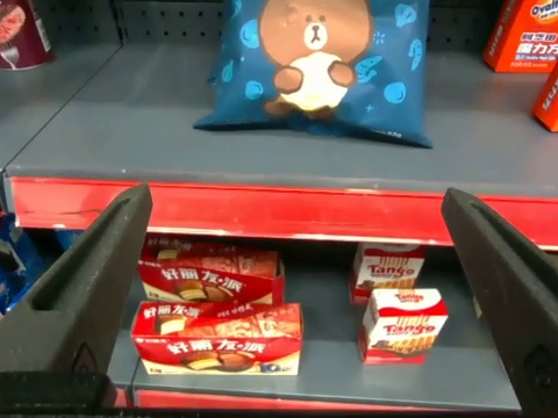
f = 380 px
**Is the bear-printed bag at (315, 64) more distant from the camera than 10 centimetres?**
yes

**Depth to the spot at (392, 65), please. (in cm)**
roughly 29.4 centimetres

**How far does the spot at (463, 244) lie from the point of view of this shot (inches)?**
roughly 4.4 inches

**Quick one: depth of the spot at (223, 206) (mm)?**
roughly 292 millimetres

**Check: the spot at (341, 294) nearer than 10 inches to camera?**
no

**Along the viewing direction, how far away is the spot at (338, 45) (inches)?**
roughly 11.3 inches

